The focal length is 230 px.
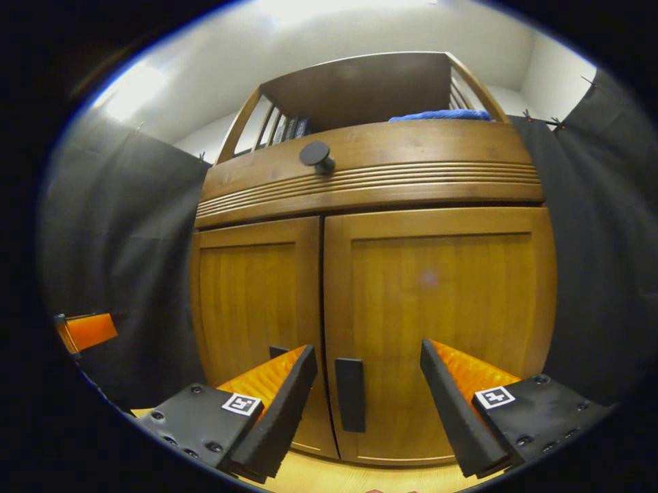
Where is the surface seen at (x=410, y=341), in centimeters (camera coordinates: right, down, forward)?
(7.4, 10.2, 17.8)

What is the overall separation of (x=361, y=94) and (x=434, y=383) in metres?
0.721

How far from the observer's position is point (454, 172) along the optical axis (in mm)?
183

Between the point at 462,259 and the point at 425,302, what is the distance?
0.056 metres

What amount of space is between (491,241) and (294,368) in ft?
0.652

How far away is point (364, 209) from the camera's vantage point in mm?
223

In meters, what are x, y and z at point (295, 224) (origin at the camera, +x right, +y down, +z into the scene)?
(-0.040, -0.028, 0.253)

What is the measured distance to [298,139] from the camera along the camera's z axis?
0.283m

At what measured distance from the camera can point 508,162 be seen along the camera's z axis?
160mm

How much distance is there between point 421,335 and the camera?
0.572 feet

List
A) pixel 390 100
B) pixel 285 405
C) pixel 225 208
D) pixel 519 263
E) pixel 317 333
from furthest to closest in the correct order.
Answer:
pixel 390 100 → pixel 225 208 → pixel 317 333 → pixel 519 263 → pixel 285 405

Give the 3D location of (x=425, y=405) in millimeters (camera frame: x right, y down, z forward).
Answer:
(93, 192, 155)

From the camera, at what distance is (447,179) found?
0.185m

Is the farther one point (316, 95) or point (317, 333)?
point (316, 95)

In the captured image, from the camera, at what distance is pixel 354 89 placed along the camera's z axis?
1.565ft

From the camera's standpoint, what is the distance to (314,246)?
0.240m

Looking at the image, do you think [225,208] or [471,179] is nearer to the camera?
[471,179]

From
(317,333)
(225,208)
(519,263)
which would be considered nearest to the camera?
(519,263)

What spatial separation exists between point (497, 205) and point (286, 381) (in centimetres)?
24.1

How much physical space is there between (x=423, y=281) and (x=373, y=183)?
12.2 centimetres

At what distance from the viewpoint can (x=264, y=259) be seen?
266 millimetres

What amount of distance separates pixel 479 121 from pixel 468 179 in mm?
115

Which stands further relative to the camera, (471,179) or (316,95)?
(316,95)
